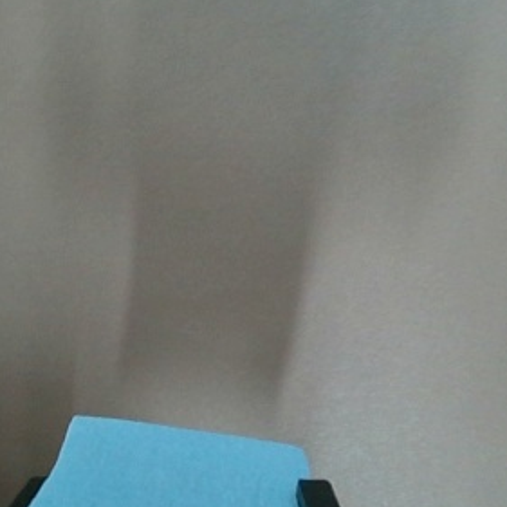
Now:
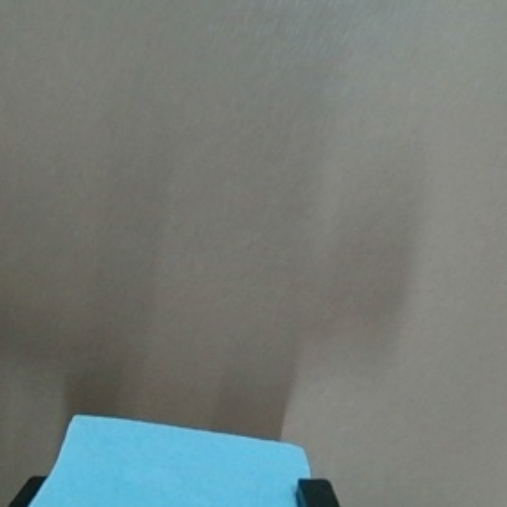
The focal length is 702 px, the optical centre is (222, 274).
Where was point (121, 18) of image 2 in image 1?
[28, 257]
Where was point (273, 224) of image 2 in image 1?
[151, 401]
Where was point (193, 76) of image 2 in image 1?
[83, 297]
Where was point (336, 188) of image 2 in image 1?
[195, 374]
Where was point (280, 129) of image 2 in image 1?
[150, 332]
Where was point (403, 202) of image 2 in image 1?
[247, 383]
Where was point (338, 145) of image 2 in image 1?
[194, 342]
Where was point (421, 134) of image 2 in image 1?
[256, 332]
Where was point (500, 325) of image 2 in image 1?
[329, 471]
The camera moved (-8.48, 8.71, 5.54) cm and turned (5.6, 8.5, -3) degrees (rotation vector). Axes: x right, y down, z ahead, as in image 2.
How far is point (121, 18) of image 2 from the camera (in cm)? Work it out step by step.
Same point in image 1: (28, 257)
Lens distortion: small
Without the rotation = (28, 257) rotated by (-5.6, -8.5, 3) degrees = (-91, 313)
Shift in y = 313 - 18 = 295 px
Pixels from centre = 313 - 274 = 39 px
Depth = (focal length · move down - pixels from centre · move ahead) / shift = (702 · 8.71 - 39 · 5.54) / 295 = (6114.42 - 216.06) / 295 = 5898.36 / 295 = 20.0 cm
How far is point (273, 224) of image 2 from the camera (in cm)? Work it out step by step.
Same point in image 1: (151, 401)
Lens distortion: small
Without the rotation = (151, 401) rotated by (-5.6, -8.5, 3) degrees = (32, 471)
Shift in y = 471 - 224 = 247 px
Pixels from centre = 471 - 274 = 197 px
Depth = (focal length · move down - pixels from centre · move ahead) / shift = (702 · 8.71 - 197 · 5.54) / 247 = (6114.42 - 1091.38) / 247 = 5023.04 / 247 = 20.3 cm
